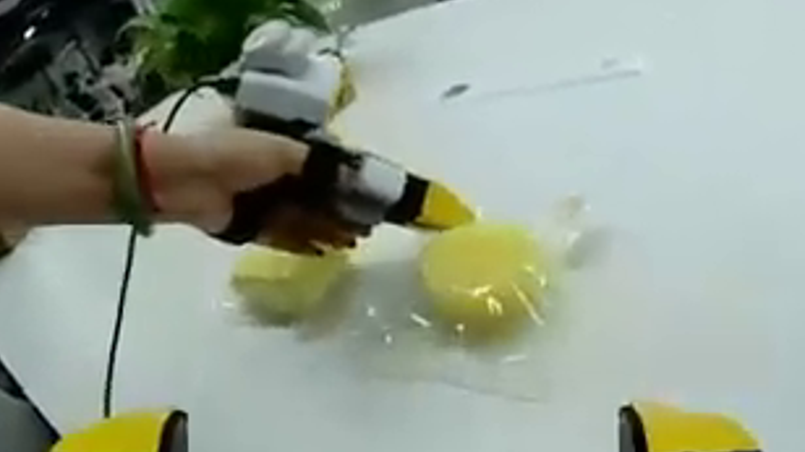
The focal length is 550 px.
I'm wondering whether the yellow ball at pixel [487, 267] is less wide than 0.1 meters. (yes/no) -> yes
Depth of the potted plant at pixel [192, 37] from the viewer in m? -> It's 0.92 meters away.
